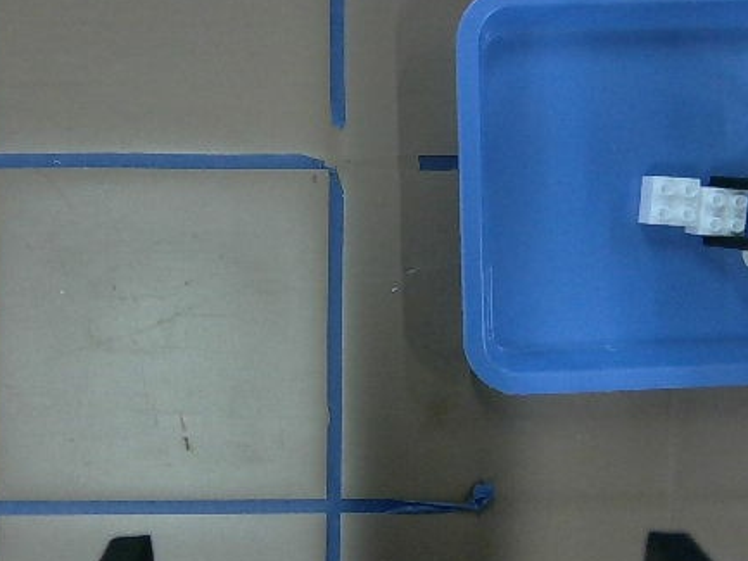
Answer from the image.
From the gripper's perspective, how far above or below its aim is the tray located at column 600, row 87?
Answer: Up by 13 centimeters.
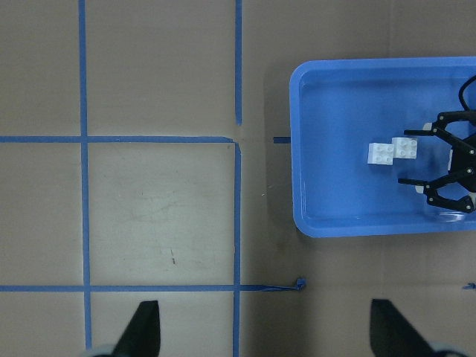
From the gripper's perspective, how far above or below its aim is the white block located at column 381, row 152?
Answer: Up by 6 centimeters.
